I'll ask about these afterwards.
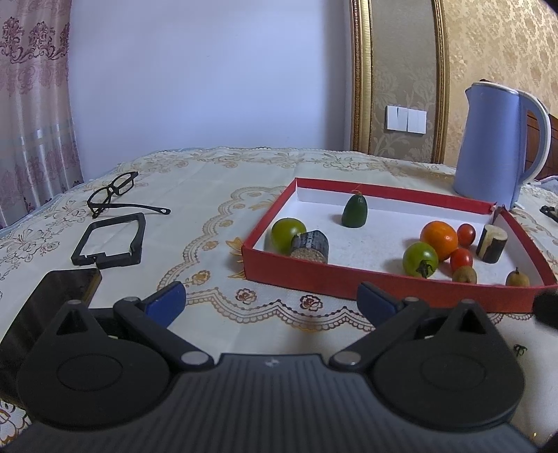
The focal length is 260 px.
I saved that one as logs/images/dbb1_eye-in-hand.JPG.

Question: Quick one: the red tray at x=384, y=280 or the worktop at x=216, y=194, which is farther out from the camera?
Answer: worktop

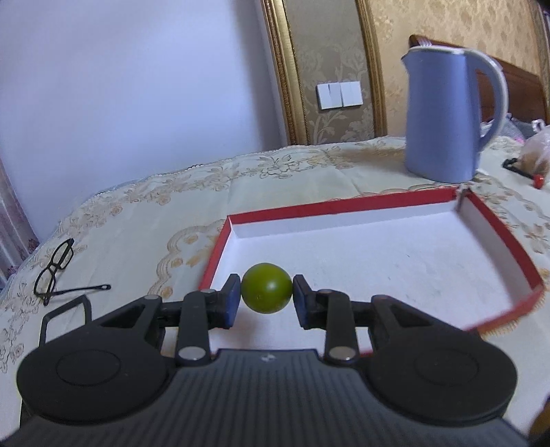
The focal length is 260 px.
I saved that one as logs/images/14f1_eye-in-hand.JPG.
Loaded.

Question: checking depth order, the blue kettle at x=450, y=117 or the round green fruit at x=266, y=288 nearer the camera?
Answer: round green fruit

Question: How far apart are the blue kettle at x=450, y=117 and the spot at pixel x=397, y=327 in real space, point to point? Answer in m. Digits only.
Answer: 0.398

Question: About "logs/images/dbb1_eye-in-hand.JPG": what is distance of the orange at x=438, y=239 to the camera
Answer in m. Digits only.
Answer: 0.220

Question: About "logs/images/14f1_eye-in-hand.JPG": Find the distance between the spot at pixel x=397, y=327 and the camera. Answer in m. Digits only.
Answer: 0.067

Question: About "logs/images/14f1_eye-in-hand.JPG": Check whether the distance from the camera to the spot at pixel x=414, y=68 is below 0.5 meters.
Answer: Yes.

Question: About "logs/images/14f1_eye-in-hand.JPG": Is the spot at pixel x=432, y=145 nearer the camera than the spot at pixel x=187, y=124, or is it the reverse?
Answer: spot at pixel x=432, y=145

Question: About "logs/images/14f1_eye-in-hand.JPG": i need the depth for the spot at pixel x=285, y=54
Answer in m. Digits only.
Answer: 0.699

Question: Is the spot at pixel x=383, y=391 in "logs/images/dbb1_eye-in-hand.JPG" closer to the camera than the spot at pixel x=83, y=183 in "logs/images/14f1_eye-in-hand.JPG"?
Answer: Yes.

